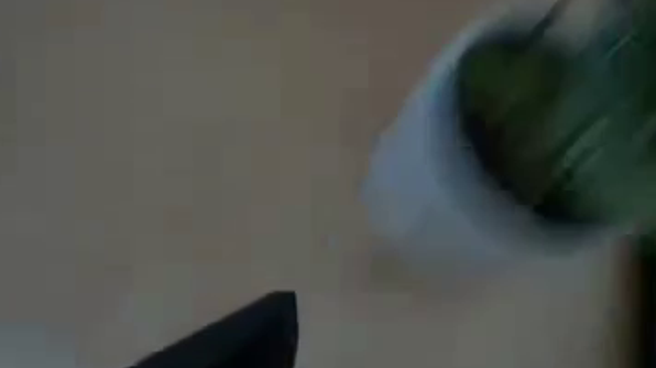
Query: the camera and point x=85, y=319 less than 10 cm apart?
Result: No
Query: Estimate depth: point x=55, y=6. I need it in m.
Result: About 0.220 m from the camera.
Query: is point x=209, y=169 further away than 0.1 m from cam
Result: Yes
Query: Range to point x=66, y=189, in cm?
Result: Roughly 20.6 cm.
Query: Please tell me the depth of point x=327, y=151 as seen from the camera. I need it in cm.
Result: Point x=327, y=151 sits about 21.9 cm away.
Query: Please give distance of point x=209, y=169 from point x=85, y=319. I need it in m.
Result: They're about 0.061 m apart.
